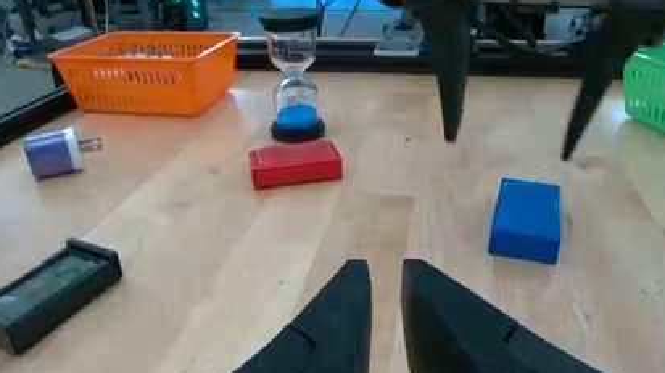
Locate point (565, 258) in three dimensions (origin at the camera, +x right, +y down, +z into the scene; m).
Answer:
(0.122, 0.037, 0.271)

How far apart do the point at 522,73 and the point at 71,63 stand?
450 millimetres

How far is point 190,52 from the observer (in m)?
0.550

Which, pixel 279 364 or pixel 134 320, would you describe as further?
pixel 134 320

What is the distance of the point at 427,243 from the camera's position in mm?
288

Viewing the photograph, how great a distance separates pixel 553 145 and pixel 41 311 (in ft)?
1.162

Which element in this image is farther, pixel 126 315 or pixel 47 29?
pixel 47 29

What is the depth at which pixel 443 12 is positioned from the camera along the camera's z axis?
264 mm

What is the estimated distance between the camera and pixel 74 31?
150.76 inches

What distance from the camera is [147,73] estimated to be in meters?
0.459

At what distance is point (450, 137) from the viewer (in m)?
0.290

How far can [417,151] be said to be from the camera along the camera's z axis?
39.6cm

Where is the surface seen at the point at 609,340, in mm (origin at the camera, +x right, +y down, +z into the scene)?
(117, 65, 219)

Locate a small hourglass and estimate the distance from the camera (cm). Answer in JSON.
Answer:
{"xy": [293, 94], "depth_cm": 41.5}

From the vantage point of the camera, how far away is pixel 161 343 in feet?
0.744

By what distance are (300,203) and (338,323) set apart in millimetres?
260

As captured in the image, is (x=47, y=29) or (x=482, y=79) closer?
(x=482, y=79)

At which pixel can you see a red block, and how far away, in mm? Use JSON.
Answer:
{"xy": [295, 166], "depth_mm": 350}
